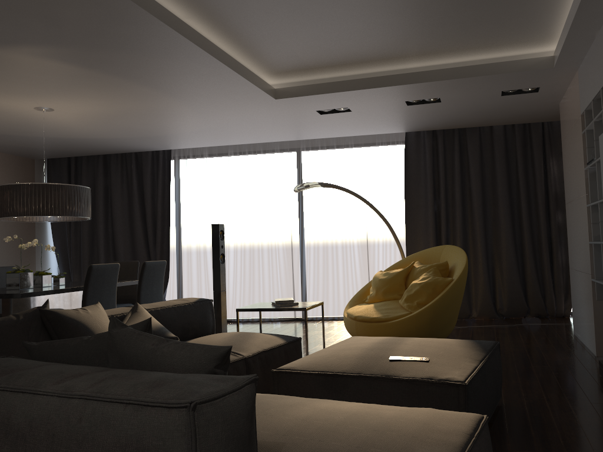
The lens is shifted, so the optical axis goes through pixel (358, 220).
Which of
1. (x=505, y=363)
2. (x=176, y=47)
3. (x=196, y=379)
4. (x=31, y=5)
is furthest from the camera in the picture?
(x=505, y=363)

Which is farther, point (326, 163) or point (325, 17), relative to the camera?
point (326, 163)

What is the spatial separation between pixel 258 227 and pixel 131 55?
3991mm

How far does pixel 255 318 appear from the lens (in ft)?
24.6

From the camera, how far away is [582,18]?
11.5 feet

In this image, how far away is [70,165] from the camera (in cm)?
776

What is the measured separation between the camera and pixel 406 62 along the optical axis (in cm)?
473

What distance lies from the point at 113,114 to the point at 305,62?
7.31 feet

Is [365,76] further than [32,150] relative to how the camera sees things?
No

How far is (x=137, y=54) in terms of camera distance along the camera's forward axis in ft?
12.5

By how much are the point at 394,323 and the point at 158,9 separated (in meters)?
3.02

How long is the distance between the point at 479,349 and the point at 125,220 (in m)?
6.30

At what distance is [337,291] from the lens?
7302mm

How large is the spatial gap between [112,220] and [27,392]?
6800 millimetres

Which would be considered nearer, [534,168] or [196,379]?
[196,379]

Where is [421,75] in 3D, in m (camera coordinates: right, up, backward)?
(0.58, 1.34, -4.76)

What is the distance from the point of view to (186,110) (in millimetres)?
5368

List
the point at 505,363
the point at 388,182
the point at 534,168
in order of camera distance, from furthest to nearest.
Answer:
the point at 388,182 → the point at 534,168 → the point at 505,363

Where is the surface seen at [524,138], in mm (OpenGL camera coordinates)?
(2163, 1068, -6725)

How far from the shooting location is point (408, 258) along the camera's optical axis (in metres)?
5.84

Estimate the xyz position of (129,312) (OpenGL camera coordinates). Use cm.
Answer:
(-145, -58, -328)

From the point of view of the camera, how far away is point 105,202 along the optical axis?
7.69 meters

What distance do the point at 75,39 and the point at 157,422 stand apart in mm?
3193
